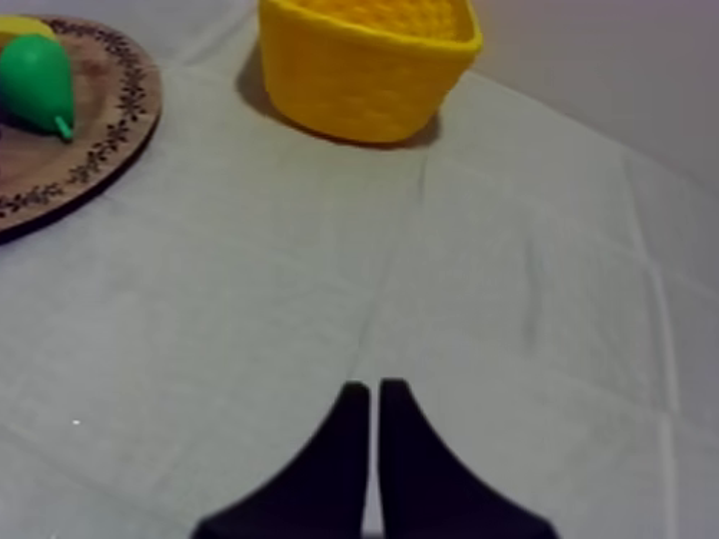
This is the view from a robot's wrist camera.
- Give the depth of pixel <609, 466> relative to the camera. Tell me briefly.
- Roughly 30.1 cm.
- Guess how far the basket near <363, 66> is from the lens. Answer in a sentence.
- The basket near <363, 66> sits about 37.4 cm away.
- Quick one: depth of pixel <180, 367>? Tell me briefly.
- About 27.6 cm.
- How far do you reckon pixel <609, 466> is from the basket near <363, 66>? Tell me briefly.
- Looks like 31.2 cm.
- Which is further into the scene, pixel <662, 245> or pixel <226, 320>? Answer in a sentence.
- It's pixel <662, 245>.
